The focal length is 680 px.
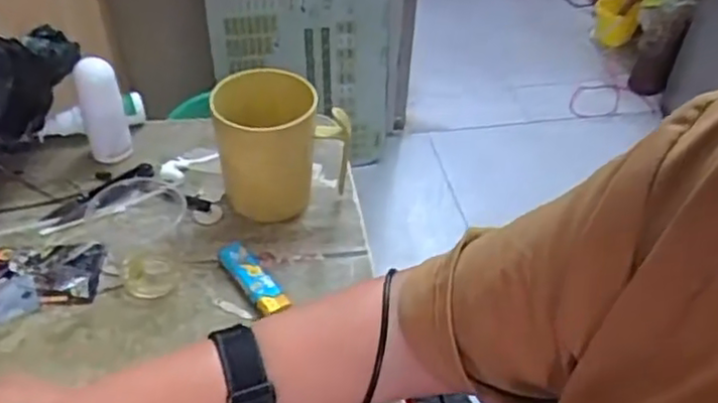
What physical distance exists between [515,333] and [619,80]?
6.642ft

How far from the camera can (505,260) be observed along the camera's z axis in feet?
1.064

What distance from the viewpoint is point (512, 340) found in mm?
322

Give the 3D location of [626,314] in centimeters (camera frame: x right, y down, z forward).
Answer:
(10.4, 4.4, 26.3)

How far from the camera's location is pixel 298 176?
57.7 centimetres

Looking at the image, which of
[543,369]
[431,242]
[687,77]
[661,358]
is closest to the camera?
[661,358]

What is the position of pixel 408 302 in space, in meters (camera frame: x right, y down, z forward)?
(0.028, 0.057, 0.380)

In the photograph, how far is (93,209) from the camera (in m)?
0.583

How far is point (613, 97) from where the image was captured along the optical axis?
6.741 ft

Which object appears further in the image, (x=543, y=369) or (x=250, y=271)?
(x=250, y=271)

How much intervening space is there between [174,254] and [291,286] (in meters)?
0.101

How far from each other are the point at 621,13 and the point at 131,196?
213.4 cm

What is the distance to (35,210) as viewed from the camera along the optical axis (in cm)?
58.0

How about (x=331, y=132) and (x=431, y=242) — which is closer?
(x=331, y=132)

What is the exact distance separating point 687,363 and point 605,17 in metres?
2.309

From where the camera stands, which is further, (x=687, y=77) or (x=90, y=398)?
(x=687, y=77)

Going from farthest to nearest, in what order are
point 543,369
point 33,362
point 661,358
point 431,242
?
point 431,242 > point 33,362 > point 543,369 > point 661,358

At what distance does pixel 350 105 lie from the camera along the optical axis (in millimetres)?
1694

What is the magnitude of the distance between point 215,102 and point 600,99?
174.7 cm

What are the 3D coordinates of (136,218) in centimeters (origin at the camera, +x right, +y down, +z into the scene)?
(-19.2, 1.4, 58.4)

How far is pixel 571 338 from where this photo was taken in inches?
11.50

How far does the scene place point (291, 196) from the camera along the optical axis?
0.585 metres
